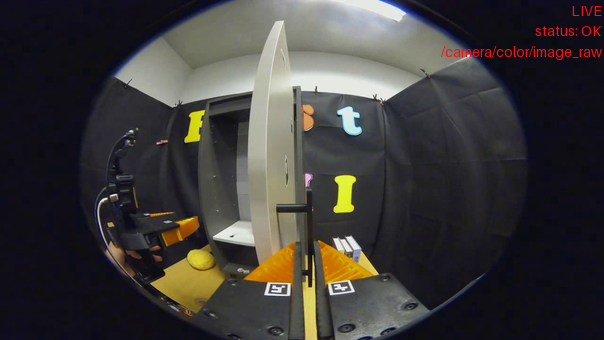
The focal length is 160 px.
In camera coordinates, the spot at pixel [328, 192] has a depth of 42 inches.
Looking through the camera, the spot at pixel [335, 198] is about 42 inches away.
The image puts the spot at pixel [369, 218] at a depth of 43 inches.
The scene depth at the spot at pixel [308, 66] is 44 inches.
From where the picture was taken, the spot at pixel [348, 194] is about 43 inches away.
